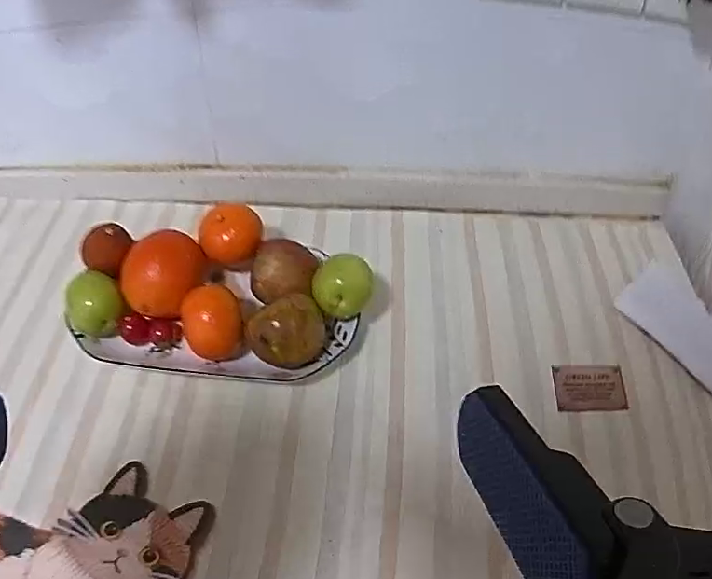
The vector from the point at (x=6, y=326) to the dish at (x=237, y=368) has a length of 256 millimetres.
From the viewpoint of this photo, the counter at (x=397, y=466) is 457 millimetres away.
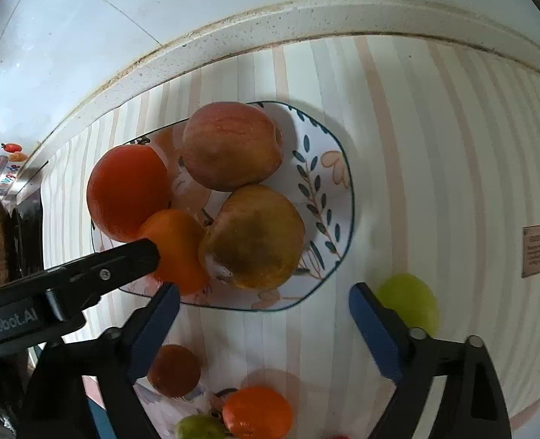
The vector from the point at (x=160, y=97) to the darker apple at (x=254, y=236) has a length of 232 millimetres.
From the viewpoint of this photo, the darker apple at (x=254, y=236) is 121 millimetres away.
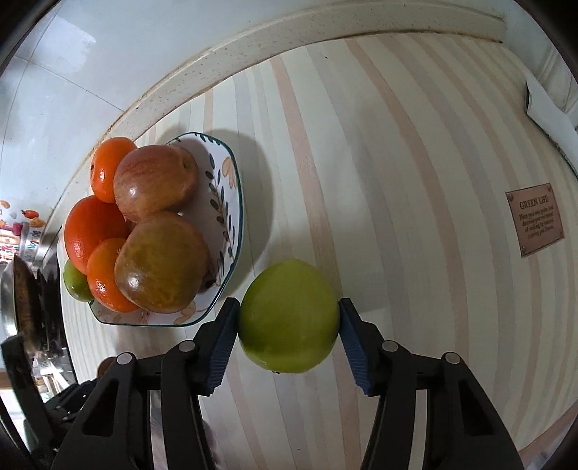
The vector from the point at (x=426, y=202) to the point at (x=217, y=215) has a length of 147 millimetres.
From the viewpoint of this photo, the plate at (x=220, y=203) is 159 millimetres away.
